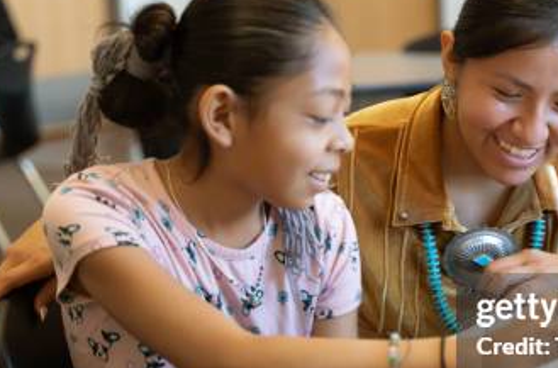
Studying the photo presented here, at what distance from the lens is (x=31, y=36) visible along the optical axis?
8214 millimetres

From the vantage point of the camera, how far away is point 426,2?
7522mm

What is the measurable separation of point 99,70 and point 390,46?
6.37m

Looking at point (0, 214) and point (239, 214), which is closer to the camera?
point (239, 214)

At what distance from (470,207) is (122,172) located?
1.39ft

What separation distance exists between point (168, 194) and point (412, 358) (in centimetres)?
41

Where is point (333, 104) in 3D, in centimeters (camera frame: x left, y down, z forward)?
(-5, -8, 127)

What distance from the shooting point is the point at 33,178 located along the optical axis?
499 centimetres

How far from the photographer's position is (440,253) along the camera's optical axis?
1464 mm

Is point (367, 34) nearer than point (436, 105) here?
No

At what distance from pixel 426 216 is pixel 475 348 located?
46 cm

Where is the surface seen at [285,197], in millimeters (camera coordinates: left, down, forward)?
(-7, 13, 1275)

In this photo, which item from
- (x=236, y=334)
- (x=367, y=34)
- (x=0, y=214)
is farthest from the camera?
(x=367, y=34)

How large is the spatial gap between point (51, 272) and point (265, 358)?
320mm

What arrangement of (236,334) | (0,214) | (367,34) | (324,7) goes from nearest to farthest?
(236,334) → (324,7) → (0,214) → (367,34)

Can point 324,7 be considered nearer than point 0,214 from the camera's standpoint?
Yes

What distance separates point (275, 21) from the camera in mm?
1270

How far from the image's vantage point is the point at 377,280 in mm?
1475

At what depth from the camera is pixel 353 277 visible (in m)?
1.38

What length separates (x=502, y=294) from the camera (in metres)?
1.14

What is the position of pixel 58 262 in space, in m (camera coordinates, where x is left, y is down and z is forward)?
(0.21, 0.07, 1.25)

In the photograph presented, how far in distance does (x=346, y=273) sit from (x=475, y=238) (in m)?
0.16

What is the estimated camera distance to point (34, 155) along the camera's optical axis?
7334mm
